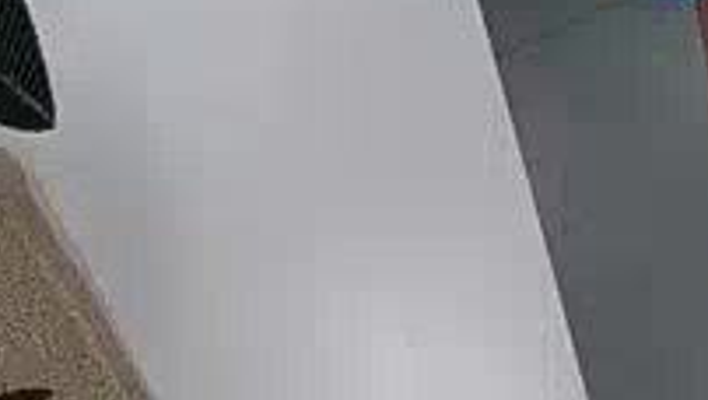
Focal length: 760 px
range to the spot at pixel (432, 85) - 347 mm.
estimated 3D distance, the spot at pixel (523, 75) to the spot at pixel (632, 229) - 498 mm.
measured distance the spot at pixel (141, 198) to the spot at pixel (429, 356) - 154 mm.
the spot at pixel (523, 75) depth value - 1573 mm.
nearer item, the spot at pixel (632, 229) vs the spot at pixel (429, 356) - The spot at pixel (429, 356).
depth at the spot at pixel (141, 198) - 267 mm.
the spot at pixel (366, 159) depth from viewpoint - 325 mm.
